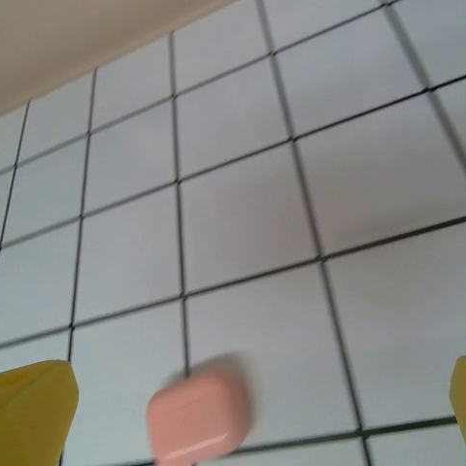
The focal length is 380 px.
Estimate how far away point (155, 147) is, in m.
0.343
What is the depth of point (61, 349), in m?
0.291
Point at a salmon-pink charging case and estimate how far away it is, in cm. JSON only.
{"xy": [199, 416], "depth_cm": 20.9}
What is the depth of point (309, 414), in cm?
21.0
